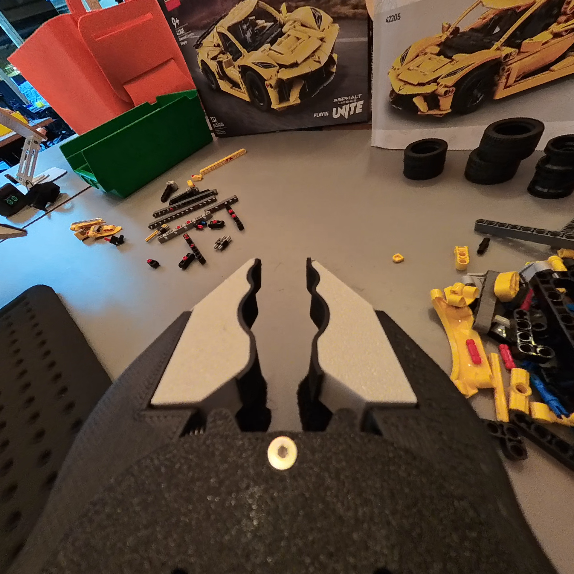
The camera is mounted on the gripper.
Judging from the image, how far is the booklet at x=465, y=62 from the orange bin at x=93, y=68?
0.773 metres.

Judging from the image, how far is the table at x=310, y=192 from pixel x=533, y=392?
0.293 metres.

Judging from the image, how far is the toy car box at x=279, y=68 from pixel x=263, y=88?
0.050 metres.

